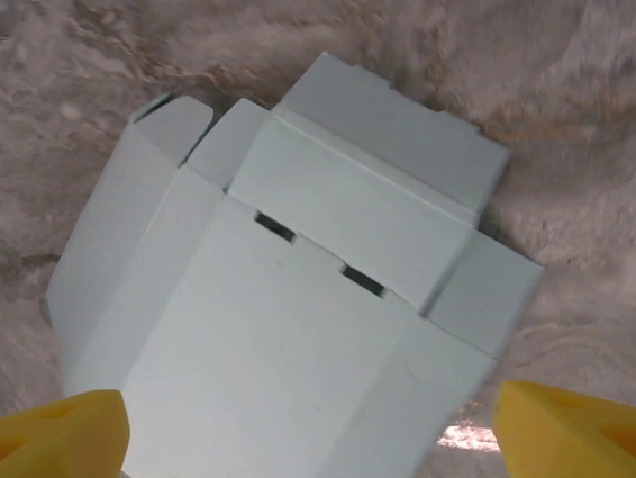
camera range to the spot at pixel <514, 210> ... 196 mm
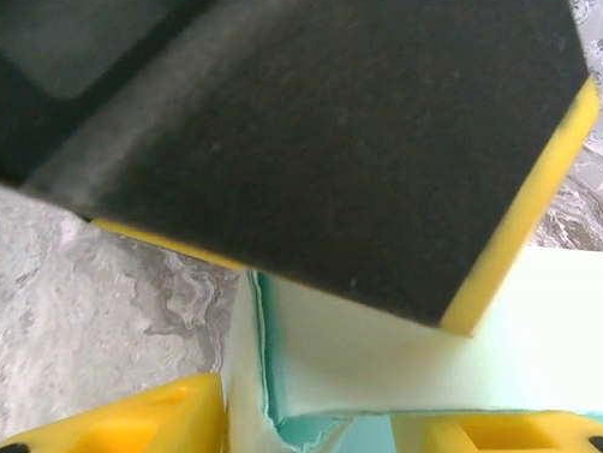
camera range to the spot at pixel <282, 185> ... 37 mm
